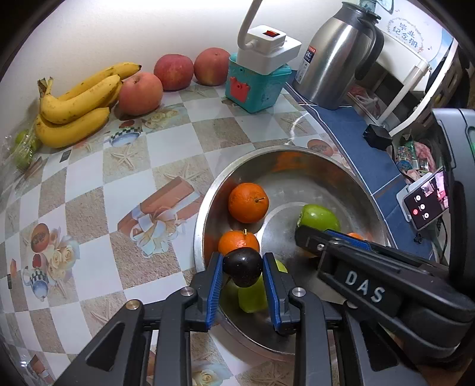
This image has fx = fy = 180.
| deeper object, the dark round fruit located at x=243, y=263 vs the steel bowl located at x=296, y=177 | steel bowl |
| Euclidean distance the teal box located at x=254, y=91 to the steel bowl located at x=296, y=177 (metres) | 0.14 |
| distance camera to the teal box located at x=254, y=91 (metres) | 0.23 |
